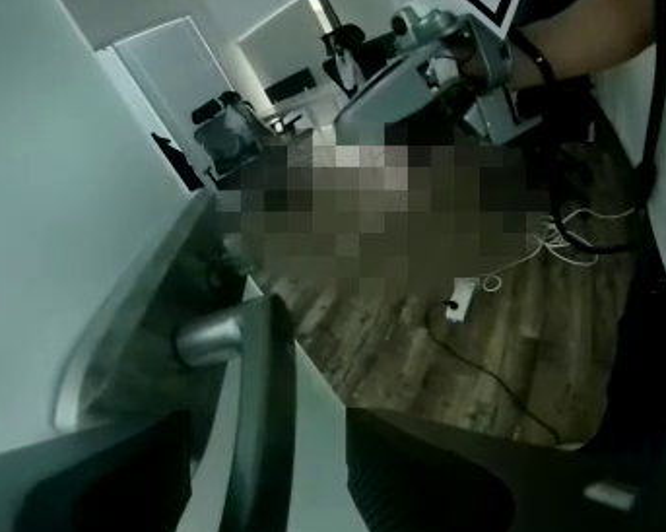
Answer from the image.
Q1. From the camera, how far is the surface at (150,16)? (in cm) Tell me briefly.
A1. The depth of the surface at (150,16) is 226.3 centimeters.

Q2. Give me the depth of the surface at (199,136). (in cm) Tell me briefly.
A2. From the viewpoint of this photo, the surface at (199,136) is 266.8 centimeters away.

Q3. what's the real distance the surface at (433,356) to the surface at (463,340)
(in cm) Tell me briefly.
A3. The distance of the surface at (433,356) from the surface at (463,340) is about 13.1 centimeters.

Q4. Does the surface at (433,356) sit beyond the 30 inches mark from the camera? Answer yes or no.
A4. yes

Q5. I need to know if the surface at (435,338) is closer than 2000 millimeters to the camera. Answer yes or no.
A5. yes

